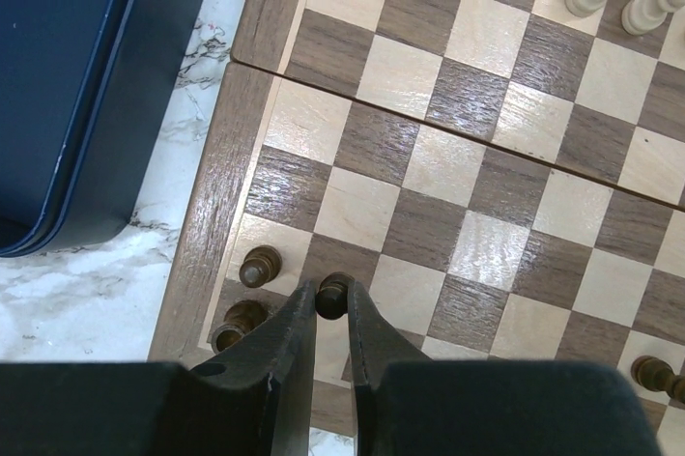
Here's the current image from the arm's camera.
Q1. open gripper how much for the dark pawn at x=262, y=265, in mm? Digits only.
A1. 14

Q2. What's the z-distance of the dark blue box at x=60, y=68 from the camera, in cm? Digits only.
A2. 19

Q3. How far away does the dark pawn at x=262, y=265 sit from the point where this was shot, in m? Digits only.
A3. 0.16

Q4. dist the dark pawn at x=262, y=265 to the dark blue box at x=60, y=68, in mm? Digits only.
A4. 139

